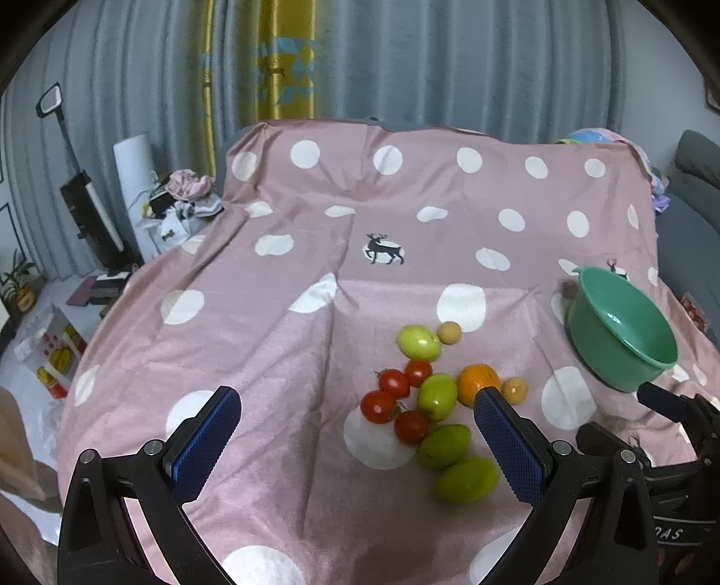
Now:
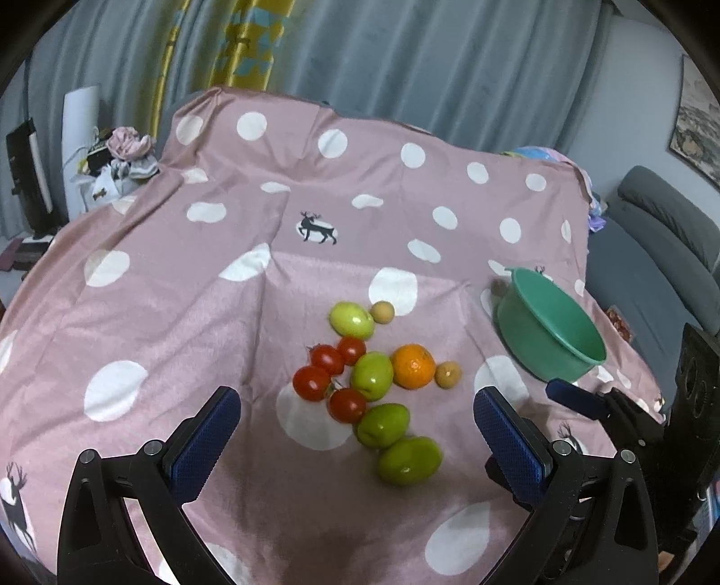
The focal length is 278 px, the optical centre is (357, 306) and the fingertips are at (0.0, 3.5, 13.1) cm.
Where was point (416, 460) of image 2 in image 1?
[473, 480]
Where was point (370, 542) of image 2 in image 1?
[423, 558]
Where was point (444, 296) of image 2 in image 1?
[513, 308]
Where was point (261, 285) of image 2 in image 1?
[330, 315]
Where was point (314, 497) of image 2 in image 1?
[373, 513]
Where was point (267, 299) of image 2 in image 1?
[337, 327]
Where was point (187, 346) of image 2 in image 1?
[261, 377]
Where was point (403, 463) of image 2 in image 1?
[460, 482]
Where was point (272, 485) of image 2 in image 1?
[332, 500]
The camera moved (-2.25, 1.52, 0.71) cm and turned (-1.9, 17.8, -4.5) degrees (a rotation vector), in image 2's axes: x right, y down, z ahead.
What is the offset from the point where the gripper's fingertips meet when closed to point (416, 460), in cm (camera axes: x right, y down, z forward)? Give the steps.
Same point in image 1: (473, 480)
Lens distortion: too large to triangulate
Estimated depth ~ 17.0 cm
Right of the camera ~ 4.1 cm
Down from the camera ~ 10.8 cm
From the fingertips = (right, down, depth) - fingertips = (4.1, 10.8, 17.0) - (0.0, 3.5, 13.1) = (4.1, 7.3, 3.9) cm
Would closing now pinch that exact spot? no
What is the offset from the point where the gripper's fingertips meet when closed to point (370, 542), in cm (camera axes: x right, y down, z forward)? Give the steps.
Same point in image 1: (423, 558)
Lens distortion: too large to triangulate
Estimated depth ~ 13.4 cm
Right of the camera ~ 0.9 cm
Down from the camera ~ 15.6 cm
From the fingertips = (right, down, depth) - fingertips = (0.9, 15.6, 13.4) - (0.0, 3.5, 13.1) = (0.9, 12.1, 0.3) cm
Would closing now pinch that exact spot? no
